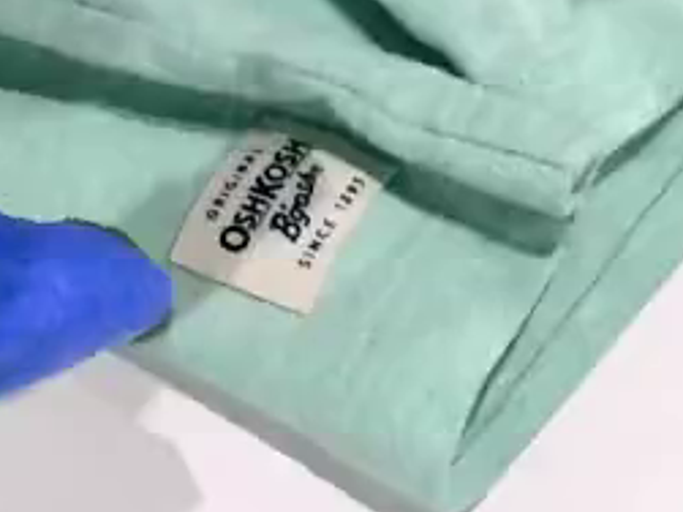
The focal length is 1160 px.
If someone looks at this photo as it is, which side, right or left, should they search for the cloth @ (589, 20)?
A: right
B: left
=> A: right
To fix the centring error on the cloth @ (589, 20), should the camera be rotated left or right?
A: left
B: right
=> B: right
